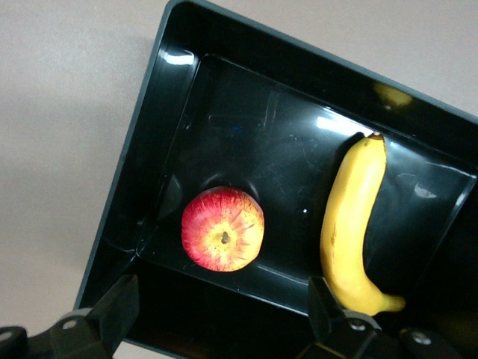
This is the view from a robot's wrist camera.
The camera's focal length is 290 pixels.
From the camera's viewpoint, on which side of the banana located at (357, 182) is the apple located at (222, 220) not located: left or right?
Right
To make the apple's bounding box enclose the banana as well, do you extend it on the right or left side?
Right
